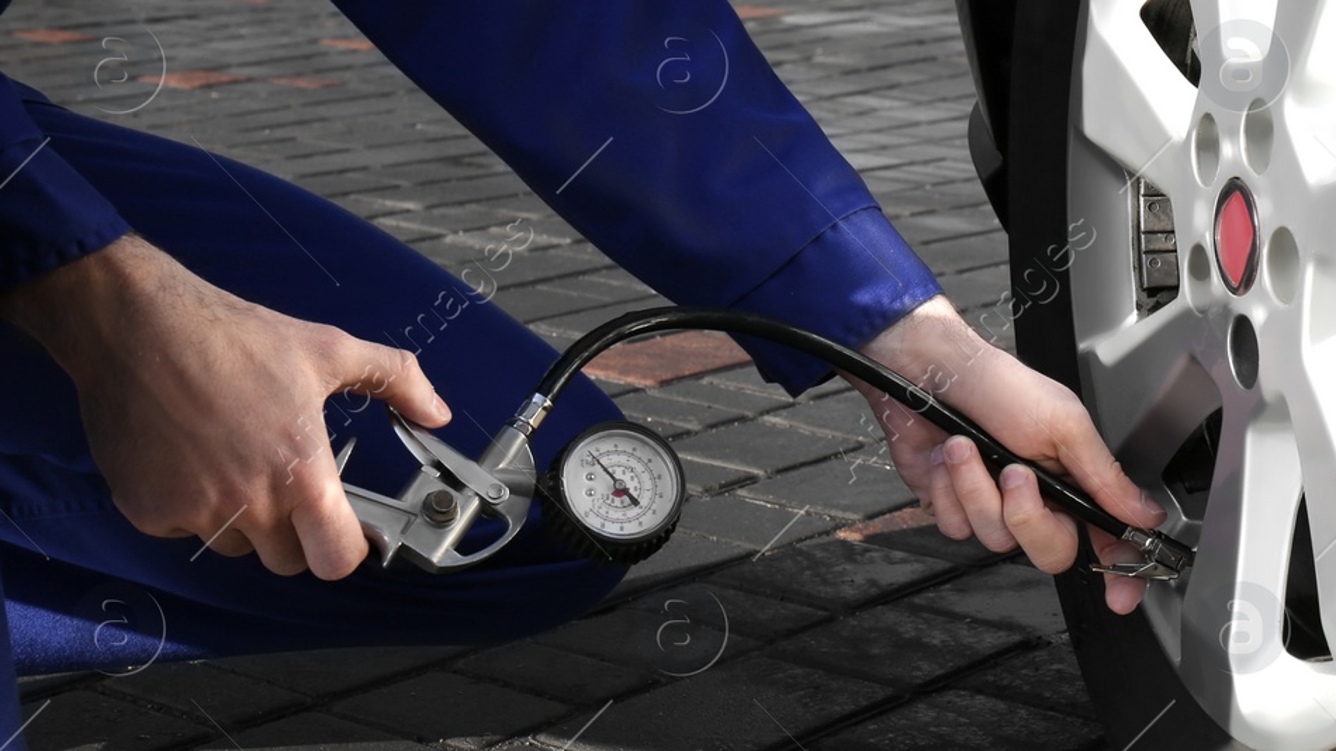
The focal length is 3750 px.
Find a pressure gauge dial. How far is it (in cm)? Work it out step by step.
Position in the image: (616, 491)
Endpoints: (557, 532), (672, 449)
Span in pixels = √((672 − 557)² + (532 − 449)²) = 142 px
Real span ≈ 5.6 cm
Depth = focal length × real span / span in pixels = 3750 × 5.6 / 142 = 147.9 cm
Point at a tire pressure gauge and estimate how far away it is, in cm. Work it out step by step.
Position in the image: (641, 469)
Endpoints: (338, 463), (1182, 543)
Span in pixels = √((1182 − 338)² + (543 − 463)²) = 848 px
Real span ≈ 33.1 cm
Depth = focal length × real span / span in pixels = 3750 × 33.1 / 848 = 146.4 cm
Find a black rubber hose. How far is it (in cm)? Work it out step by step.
Position in the image: (864, 374)
Endpoints: (620, 317), (1193, 554)
Span in pixels = √((1193 − 620)² + (554 − 317)²) = 620 px
Real span ≈ 25.0 cm
Depth = focal length × real span / span in pixels = 3750 × 25.0 / 620 = 151.2 cm
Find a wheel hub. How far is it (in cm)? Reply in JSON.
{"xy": [1277, 220], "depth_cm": 145.4}
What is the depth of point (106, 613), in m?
1.642
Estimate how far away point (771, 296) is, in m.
1.571
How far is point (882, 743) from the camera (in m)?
1.691
